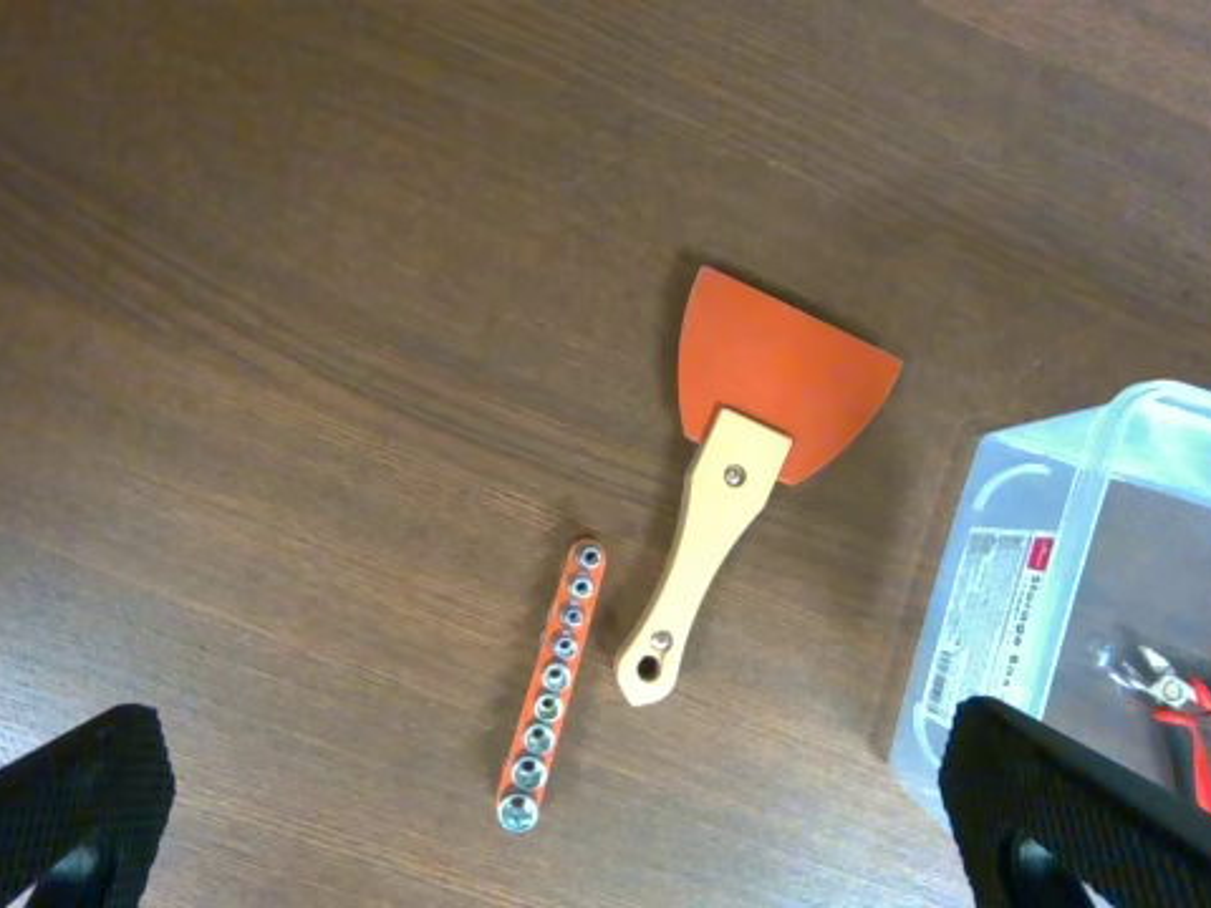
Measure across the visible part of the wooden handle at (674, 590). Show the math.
Real size ≈ 12.6 cm
Endpoints: (624, 692), (758, 424)
Size in pixels = √((758 - 624)² + (692 - 424)²) = 300 px
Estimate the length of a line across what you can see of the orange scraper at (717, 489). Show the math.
Real size ≈ 17.7 cm
Endpoints: (621, 687), (803, 313)
Size in pixels = √((803 - 621)² + (687 - 313)²) = 416 px
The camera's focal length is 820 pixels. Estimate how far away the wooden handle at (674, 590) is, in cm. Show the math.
Distance from the camera = focal length · real size / size in pixels = 820 · 12.6 / 300 = 34.4 cm
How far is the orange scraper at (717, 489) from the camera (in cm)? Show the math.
Distance from the camera = focal length · real size / size in pixels = 820 · 17.7 / 416 = 34.9 cm
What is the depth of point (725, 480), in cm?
34.8
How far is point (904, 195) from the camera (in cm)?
37.5
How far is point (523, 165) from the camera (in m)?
0.36
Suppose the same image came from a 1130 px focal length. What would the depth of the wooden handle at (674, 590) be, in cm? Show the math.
Distance from the camera = focal length · real size / size in pixels = 1130 · 12.6 / 300 = 47.5 cm
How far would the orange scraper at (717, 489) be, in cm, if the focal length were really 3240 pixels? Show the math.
Distance from the camera = focal length · real size / size in pixels = 3240 · 17.7 / 416 = 137.9 cm
